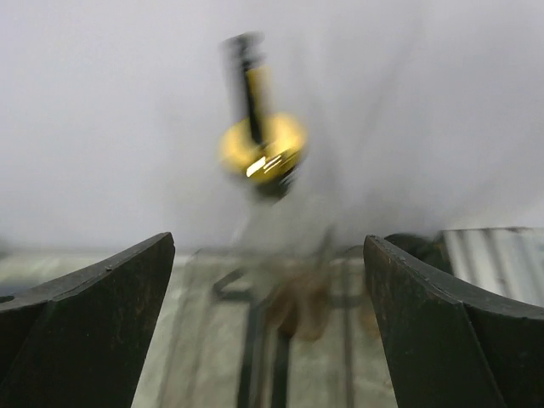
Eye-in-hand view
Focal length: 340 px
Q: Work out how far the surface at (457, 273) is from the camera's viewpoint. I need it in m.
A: 0.362 meters
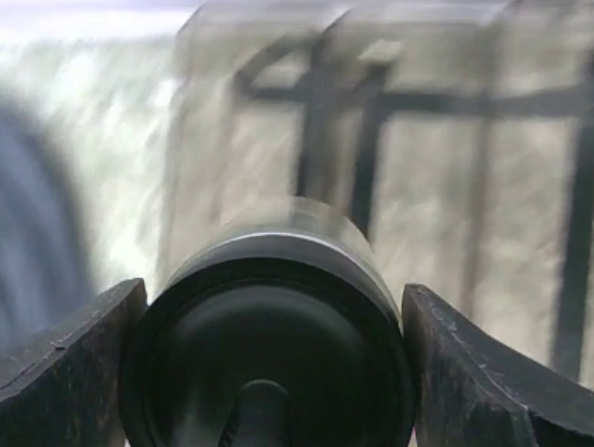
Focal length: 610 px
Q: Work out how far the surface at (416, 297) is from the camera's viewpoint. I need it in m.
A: 0.134 meters
